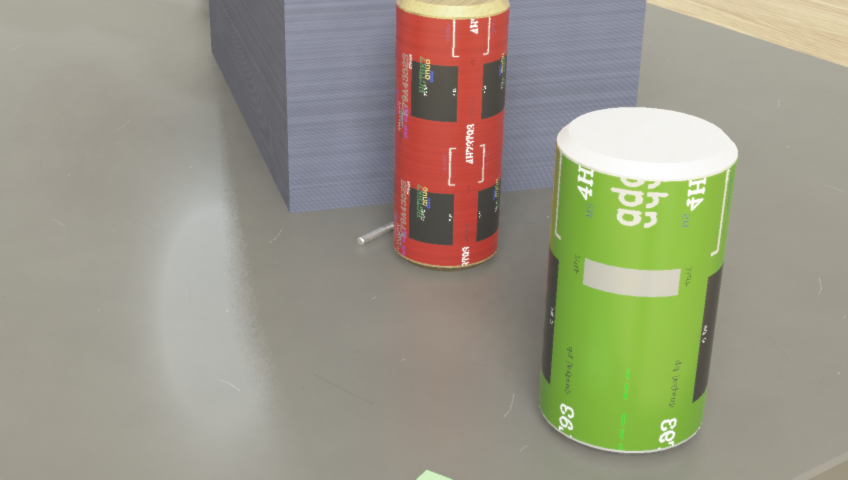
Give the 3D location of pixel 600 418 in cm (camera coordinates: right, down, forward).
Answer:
(6.7, 6.8, 49.7)

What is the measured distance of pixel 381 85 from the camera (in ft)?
2.261

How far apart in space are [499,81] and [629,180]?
6.77 inches

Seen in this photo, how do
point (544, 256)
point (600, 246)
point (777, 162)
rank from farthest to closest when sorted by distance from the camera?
point (777, 162) > point (544, 256) > point (600, 246)

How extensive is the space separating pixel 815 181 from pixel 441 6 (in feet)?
0.946

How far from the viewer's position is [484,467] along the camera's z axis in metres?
0.497

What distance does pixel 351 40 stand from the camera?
26.53 inches

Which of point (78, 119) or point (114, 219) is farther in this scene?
point (78, 119)

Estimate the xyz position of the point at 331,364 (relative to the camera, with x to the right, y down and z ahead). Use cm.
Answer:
(-4.0, 5.4, 56.3)

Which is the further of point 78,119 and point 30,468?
point 78,119

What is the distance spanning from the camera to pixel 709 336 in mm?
496

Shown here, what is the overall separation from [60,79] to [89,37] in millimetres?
100

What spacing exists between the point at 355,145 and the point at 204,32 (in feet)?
1.161

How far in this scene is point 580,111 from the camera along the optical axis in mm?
730

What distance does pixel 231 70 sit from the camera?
870mm

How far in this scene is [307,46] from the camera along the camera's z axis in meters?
0.669

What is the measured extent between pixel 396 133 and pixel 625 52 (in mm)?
163

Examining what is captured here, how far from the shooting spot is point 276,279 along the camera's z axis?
0.634 meters

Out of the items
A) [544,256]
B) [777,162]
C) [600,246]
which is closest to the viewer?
[600,246]

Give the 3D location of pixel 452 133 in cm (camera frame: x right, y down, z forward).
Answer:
(1.3, -5.0, 61.0)

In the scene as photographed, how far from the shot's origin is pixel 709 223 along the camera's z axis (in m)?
0.466

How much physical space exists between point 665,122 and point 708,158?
37 mm

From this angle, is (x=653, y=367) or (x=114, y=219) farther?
(x=114, y=219)
